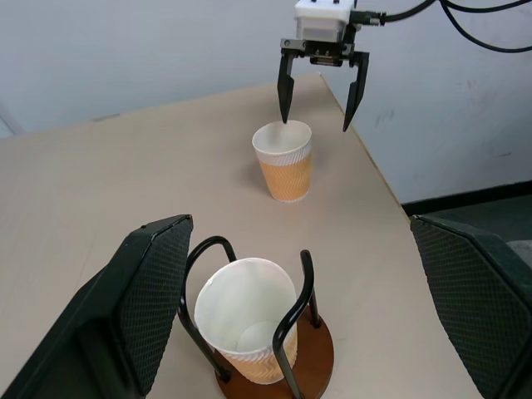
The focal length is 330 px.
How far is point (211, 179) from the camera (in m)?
0.469
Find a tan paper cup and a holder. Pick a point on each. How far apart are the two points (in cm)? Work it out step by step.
Tan paper cup: at (243, 303), depth ≈ 26.9 cm
Holder: at (307, 381), depth ≈ 25.8 cm
Gap across the image ≈ 7.9 cm
Depth gap = 26.9 − 25.8 = 1.1 cm
Straight-line distance = √(gap across the image² + depth gap²) = √(7.9² + 1.1²) = 8.0 cm
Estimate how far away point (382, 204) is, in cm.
38.7
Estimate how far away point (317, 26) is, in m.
0.282
